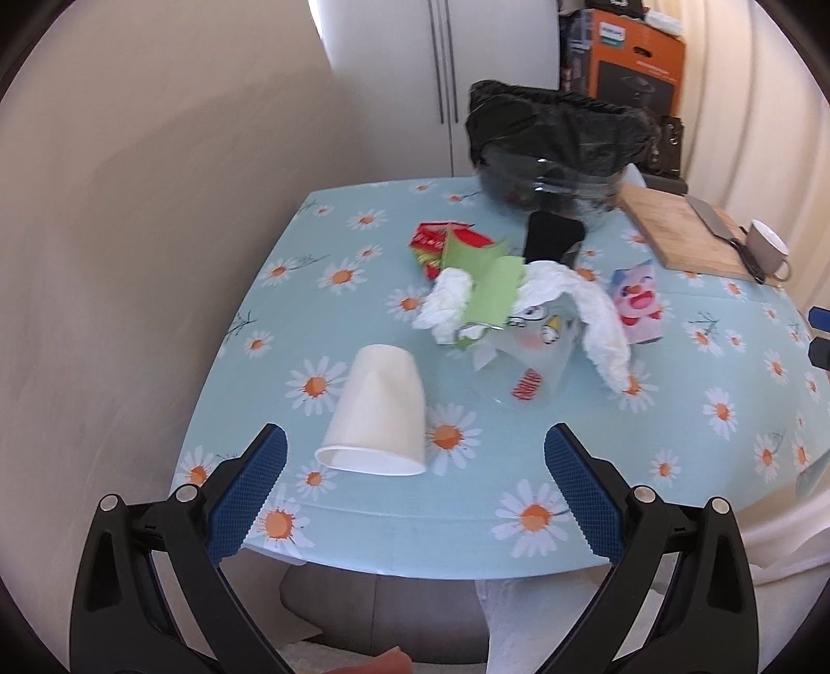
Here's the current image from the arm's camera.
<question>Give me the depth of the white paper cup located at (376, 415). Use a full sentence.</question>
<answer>From where the picture was taken, the white paper cup located at (376, 415) is about 8.2 inches away.</answer>
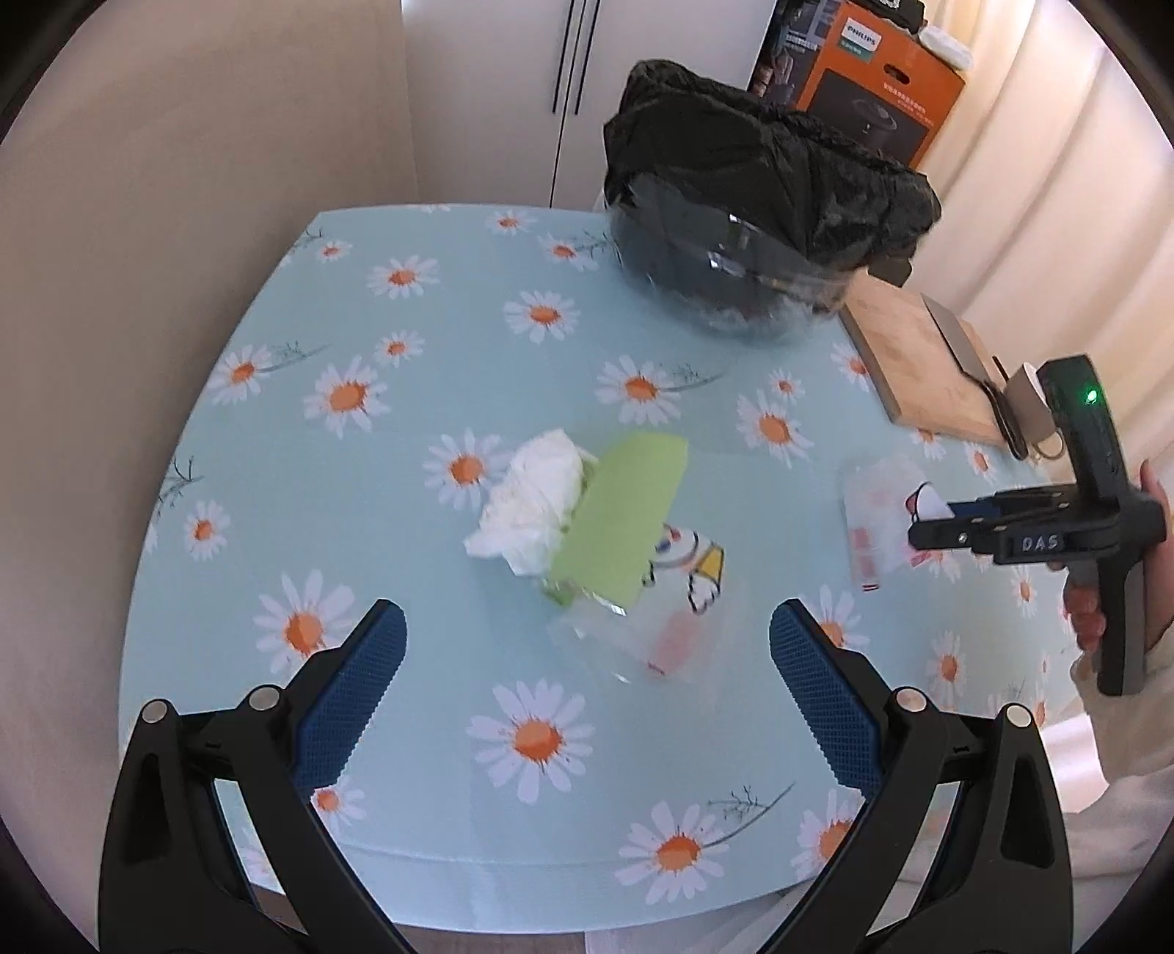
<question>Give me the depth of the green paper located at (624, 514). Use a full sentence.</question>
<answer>From where the picture was taken, the green paper located at (624, 514) is about 7.3 inches away.</answer>
